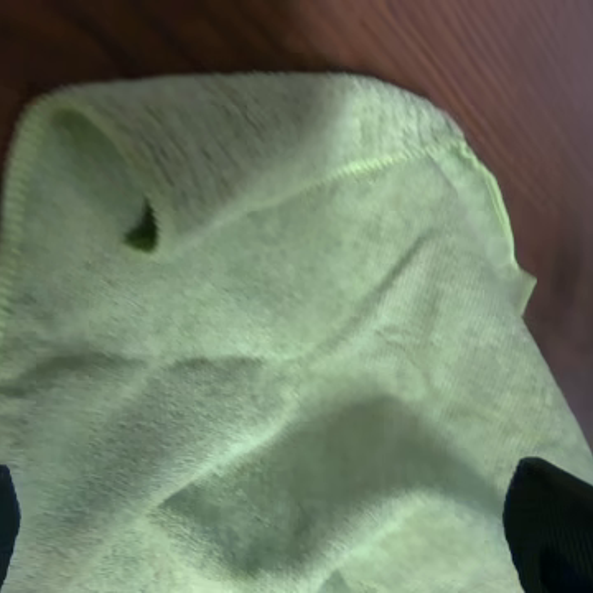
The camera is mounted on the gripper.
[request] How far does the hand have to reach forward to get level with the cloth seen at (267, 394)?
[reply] About 102 mm
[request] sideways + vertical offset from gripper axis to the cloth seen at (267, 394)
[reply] 7 mm to the right; 55 mm down
